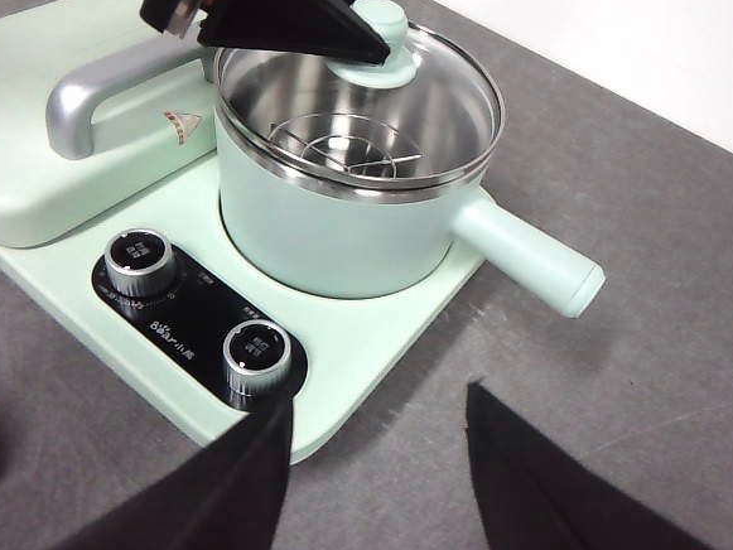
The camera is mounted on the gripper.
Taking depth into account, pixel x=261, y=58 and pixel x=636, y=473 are 33.8 centimetres apart.
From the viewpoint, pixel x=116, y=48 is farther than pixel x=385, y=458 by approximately 5.2 centimetres.
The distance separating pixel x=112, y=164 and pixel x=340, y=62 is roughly 14.3 centimetres.
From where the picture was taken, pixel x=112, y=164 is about 32.7 centimetres away.
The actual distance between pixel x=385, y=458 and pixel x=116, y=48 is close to 32.0 centimetres.
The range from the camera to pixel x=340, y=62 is 28.7 centimetres.
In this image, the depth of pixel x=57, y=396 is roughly 32.6 centimetres.
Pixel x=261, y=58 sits 32.7 centimetres from the camera.
